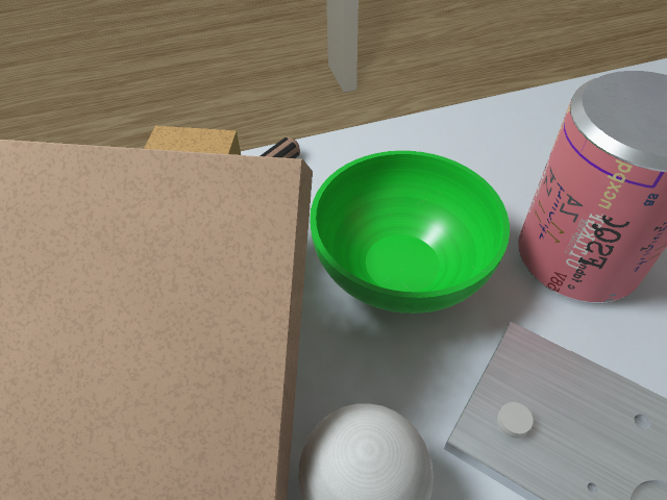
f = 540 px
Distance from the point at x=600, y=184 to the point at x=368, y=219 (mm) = 138
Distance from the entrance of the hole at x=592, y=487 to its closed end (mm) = 3
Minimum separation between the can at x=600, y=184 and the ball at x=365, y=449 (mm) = 130
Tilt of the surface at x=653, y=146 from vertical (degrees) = 90
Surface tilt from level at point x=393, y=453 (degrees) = 23
